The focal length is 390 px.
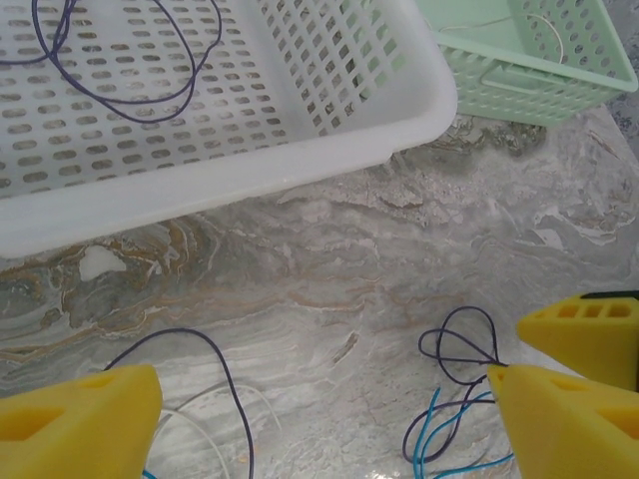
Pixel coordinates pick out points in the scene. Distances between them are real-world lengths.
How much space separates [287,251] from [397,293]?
0.08 meters

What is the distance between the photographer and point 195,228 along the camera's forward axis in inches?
9.10

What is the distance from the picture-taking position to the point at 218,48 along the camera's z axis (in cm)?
27.0

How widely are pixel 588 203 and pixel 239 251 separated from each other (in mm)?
369

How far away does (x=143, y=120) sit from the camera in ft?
0.76

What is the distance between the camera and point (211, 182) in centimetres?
13.1

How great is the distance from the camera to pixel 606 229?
402 millimetres

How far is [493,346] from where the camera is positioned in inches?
11.52

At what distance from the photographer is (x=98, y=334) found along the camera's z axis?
194 mm

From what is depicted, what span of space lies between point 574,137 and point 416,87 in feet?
1.07

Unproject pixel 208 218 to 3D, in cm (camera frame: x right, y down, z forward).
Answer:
(-7.0, -1.3, 23.6)

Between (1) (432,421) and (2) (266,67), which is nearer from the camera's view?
(1) (432,421)

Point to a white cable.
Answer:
[205,433]

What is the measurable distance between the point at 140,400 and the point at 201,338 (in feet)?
0.43

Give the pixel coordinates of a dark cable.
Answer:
(228, 374)

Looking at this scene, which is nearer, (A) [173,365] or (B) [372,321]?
(A) [173,365]

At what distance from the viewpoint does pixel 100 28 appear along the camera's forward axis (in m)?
0.24

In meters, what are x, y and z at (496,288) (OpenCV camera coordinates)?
(0.138, 0.039, 0.313)

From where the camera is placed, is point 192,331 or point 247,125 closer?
point 192,331
